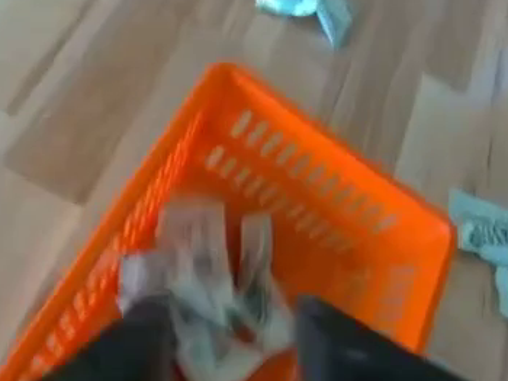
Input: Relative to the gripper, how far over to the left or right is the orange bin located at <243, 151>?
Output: 0.9 cm right, roughly.
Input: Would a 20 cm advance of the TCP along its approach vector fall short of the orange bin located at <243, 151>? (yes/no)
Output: no
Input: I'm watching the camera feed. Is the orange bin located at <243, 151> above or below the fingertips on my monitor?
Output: The orange bin located at <243, 151> appears above the fingertips in the camera image.
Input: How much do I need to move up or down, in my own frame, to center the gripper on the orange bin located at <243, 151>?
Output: Nudge it 2.1 cm up.
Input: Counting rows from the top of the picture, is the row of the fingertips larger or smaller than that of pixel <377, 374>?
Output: The row number is smaller for the fingertips.
